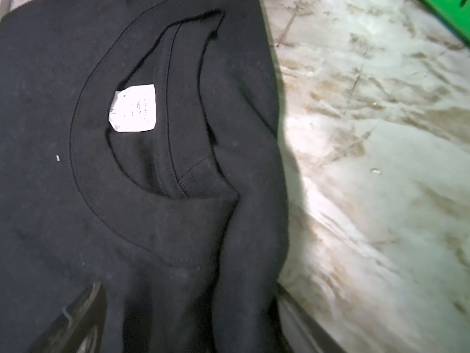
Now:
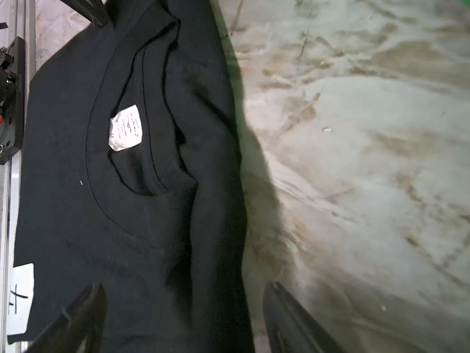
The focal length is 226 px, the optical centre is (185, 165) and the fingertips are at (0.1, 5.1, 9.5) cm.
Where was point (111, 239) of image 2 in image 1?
[92, 239]
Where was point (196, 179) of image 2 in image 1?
[237, 191]
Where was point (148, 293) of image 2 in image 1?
[139, 322]
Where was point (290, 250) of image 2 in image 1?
[325, 295]
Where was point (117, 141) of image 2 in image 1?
[120, 119]
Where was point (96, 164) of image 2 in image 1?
[86, 140]
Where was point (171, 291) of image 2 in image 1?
[191, 325]
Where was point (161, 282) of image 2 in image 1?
[178, 312]
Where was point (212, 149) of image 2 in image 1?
[262, 162]
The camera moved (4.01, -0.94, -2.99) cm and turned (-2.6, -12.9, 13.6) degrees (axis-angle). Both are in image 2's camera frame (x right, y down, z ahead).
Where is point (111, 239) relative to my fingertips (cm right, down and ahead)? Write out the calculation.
In image 1: (92, 239)
Lens distortion: small
Corrected for the turn = (92, 239) rotated by (2.6, 12.9, -13.6) degrees = (165, 237)
Disparity in x = 165 − 111 = 54 px
Pixels from centre = 165 − 185 = -20 px
Depth = (focal length × move right − pixels from centre × move ahead) / disparity = (226 × 4.01 − (-20) × (-2.99)) / 54 = (906.26 − 59.8) / 54 = 846.46 / 54 = 15.7 cm
Right of the camera ≈ -5.2 cm
Down from the camera ≈ 4.8 cm
From the fingertips = (right, down, depth) − fingertips = (-5.2, 4.8, 15.7) − (0.1, 5.1, 9.5) = (-5.3, -0.3, 6.2) cm
Between the fingers? no
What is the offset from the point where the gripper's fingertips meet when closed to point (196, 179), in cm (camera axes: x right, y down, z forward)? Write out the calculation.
In image 1: (237, 191)
Lens distortion: small
Corrected for the turn = (237, 191) rotated by (2.6, 12.9, -13.6) degrees = (298, 162)
Disparity in x = 298 − 196 = 102 px
Pixels from centre = 298 − 185 = 113 px
Depth = (focal length × move right − pixels from centre × move ahead) / disparity = (226 × 4.01 − 113 × (-2.99)) / 102 = (906.26 − (-337.87)) / 102 = 1244.13 / 102 = 12.2 cm
Right of the camera = (x − centre x) × depth / focal length = (196 − 185) × 12.2 / 226 = 0.6 cm
Down from the camera = (y − centre y) × depth / focal length = (179 − 165) × 12.2 / 226 = 0.8 cm
From the fingertips = (right, down, depth) − fingertips = (0.6, 0.8, 12.2) − (0.1, 5.1, 9.5) = (0.5, -4.3, 2.7) cm
Between the fingers? no
